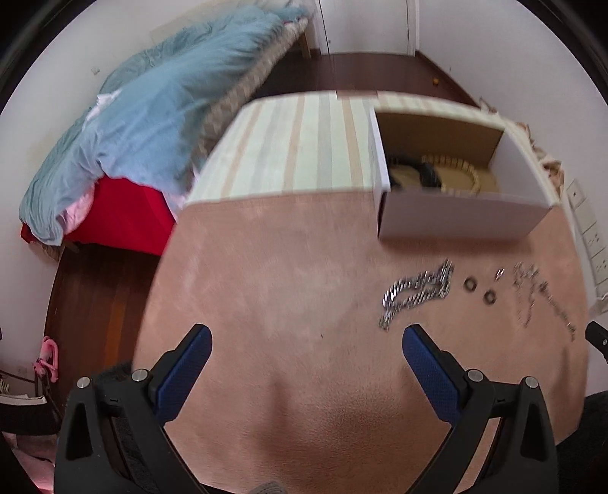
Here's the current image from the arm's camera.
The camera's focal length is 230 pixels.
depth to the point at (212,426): 0.16 m.
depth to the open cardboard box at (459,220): 0.17 m.
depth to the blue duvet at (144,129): 0.26 m.
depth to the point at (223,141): 0.34 m.
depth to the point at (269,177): 0.27 m.
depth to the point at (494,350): 0.15 m.
